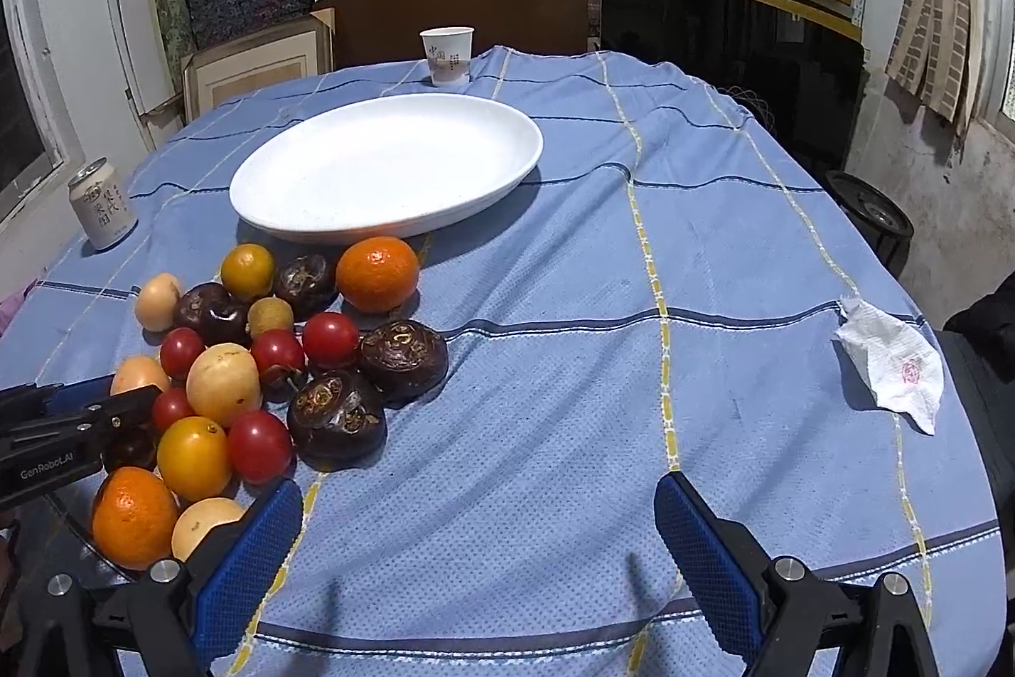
is the orange fruit at 377,272 over 3 centimeters wide
(Y/N)
Answer: Y
Would you mind estimating how wide the dark chestnut at 401,359 is? Use centimeters. Roughly is fine.
Answer: ~4 centimeters
the white plate vs the dark chestnut at 401,359, which is further away
Answer: The white plate
